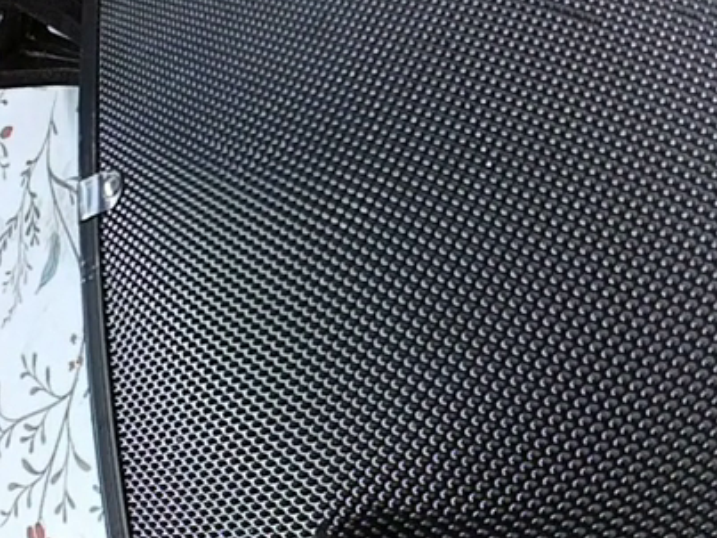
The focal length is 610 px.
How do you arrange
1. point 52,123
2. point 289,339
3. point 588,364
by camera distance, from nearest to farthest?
1. point 588,364
2. point 289,339
3. point 52,123

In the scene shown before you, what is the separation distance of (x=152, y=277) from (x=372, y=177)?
52 millimetres

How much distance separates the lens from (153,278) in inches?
4.85

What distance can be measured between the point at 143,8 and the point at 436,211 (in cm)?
10.5

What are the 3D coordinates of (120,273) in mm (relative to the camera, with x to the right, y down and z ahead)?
(-53, 1, 127)

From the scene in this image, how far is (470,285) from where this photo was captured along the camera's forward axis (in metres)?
0.098

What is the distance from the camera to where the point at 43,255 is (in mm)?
232

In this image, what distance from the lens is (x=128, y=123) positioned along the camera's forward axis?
0.453ft

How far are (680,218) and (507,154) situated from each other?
3.1cm

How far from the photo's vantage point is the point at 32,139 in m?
0.255

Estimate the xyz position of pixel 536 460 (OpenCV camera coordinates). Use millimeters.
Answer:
(27, 29, 87)

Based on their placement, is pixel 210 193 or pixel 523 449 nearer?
pixel 523 449

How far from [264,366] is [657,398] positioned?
2.66 inches

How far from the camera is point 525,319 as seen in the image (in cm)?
9.3

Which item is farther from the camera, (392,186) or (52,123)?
(52,123)

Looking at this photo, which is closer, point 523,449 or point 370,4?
point 523,449

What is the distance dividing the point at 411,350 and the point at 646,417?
39 millimetres

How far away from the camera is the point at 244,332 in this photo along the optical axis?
11.2 cm

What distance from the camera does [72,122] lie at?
0.245 metres

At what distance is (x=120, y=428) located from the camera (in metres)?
0.119

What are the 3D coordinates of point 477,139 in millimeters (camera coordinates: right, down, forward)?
(21, -22, 103)

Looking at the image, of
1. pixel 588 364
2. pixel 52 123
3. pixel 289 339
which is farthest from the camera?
pixel 52 123

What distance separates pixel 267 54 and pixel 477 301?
7.2 cm
